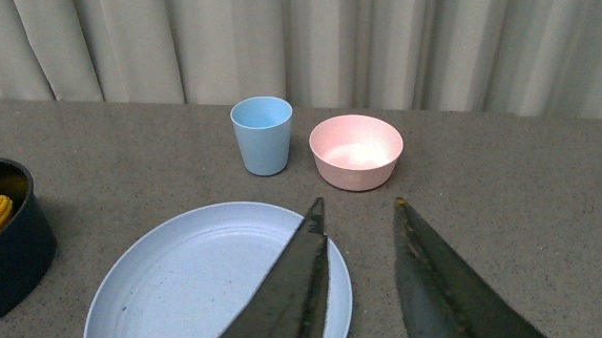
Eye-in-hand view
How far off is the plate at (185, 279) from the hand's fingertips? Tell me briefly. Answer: The plate at (185, 279) lies roughly 0.361 metres from the fingertips.
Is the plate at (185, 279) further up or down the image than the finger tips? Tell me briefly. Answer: The plate at (185, 279) is further down in the image.
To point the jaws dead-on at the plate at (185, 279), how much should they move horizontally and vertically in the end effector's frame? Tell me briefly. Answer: Shift 0.135 metres to the left and 0.273 metres down.
